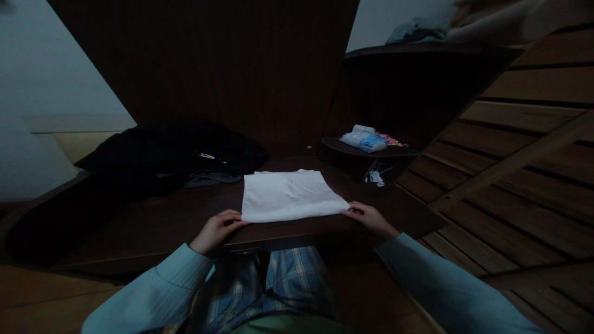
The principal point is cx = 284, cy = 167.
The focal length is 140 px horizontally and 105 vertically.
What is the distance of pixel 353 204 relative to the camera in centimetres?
35.9

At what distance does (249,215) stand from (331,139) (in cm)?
48.4

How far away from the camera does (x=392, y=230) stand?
11.65 inches

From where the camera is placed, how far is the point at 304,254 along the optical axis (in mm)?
437

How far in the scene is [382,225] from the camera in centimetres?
29.7

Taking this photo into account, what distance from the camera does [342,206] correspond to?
35.8 centimetres

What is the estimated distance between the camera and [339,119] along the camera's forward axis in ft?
1.97

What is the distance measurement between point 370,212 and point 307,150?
0.43m

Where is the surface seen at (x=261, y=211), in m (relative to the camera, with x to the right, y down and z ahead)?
(-0.053, 0.134, 0.333)

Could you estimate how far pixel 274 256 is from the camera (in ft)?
1.59

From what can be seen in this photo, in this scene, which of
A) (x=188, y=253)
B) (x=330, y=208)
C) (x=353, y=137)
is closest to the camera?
(x=188, y=253)

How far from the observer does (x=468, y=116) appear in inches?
21.70

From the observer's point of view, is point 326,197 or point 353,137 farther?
point 353,137

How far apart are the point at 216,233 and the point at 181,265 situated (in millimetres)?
71

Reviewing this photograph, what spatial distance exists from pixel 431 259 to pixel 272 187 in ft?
1.24

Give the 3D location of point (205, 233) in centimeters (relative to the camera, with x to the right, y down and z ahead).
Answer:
(-15.4, 16.9, 28.0)

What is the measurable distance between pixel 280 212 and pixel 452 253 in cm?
90.0

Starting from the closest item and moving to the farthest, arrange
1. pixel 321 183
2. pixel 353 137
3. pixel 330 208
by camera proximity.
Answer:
pixel 330 208
pixel 321 183
pixel 353 137

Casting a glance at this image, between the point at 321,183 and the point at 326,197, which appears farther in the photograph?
the point at 321,183

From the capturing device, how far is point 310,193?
406mm

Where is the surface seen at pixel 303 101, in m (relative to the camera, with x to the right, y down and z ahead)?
(0.072, -0.335, 0.551)

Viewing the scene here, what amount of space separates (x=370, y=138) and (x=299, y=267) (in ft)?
1.88
